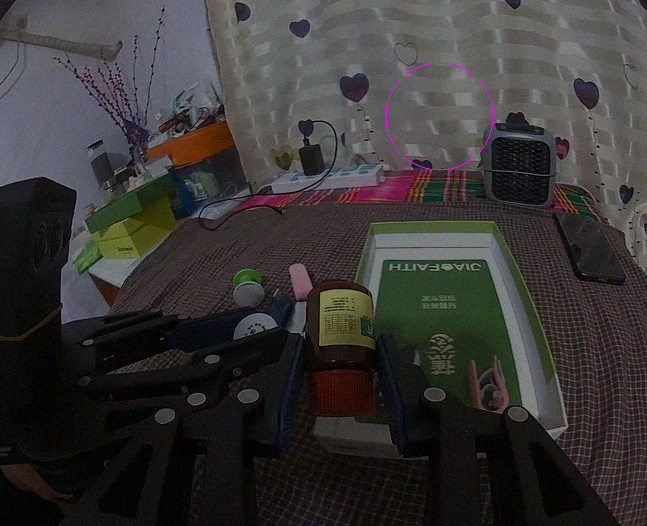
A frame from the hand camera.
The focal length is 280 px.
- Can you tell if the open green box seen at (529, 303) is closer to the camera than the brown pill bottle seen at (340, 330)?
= no
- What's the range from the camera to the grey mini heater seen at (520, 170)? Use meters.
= 0.319
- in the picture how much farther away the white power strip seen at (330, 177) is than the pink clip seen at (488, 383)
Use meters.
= 0.427
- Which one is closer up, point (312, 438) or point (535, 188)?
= point (312, 438)
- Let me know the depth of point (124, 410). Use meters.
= 0.071
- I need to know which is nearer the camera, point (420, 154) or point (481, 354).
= point (481, 354)
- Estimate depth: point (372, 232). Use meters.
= 0.317
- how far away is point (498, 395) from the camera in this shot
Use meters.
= 0.136
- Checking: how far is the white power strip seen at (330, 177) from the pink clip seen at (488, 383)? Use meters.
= 0.509
